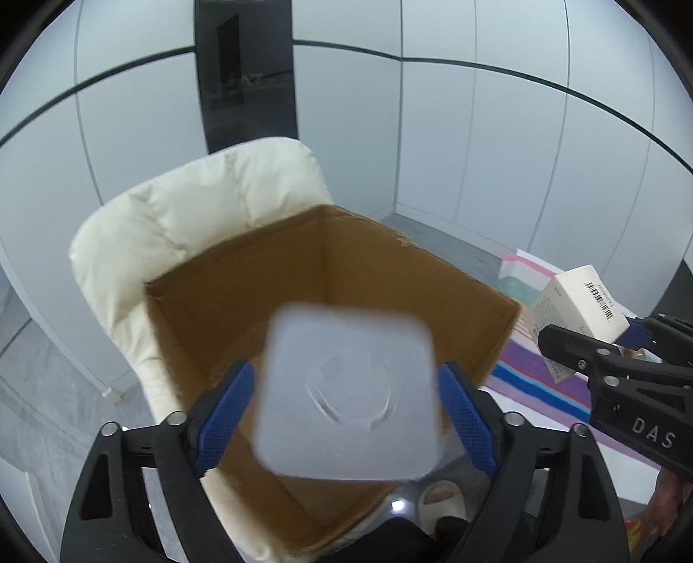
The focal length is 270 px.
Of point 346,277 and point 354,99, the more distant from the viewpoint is point 354,99.
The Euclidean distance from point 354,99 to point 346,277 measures 1027 millimetres.
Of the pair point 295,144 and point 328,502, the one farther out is point 295,144.
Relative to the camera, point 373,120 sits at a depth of 1136 millimetres.
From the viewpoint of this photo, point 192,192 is 378 millimetres away.
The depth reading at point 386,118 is 1196 millimetres.
